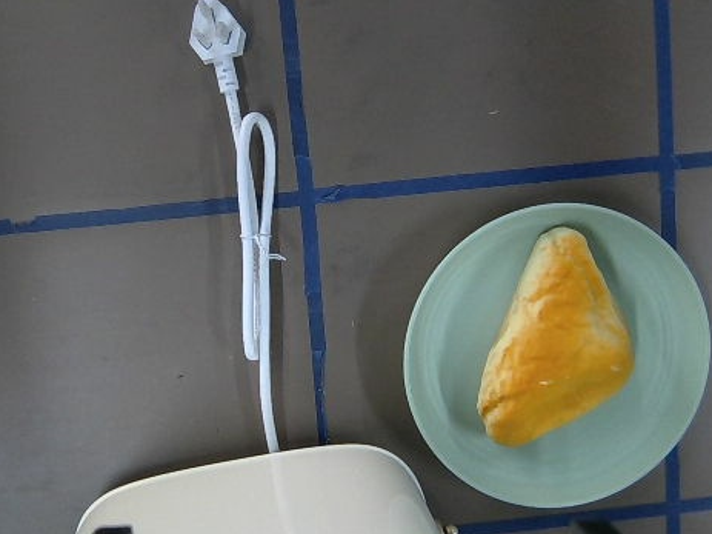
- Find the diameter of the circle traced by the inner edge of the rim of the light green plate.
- 19 cm
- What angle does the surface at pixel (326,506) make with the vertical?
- 1 degree
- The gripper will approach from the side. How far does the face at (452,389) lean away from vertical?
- 82 degrees
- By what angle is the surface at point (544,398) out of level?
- 24 degrees
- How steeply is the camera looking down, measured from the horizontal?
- 80 degrees
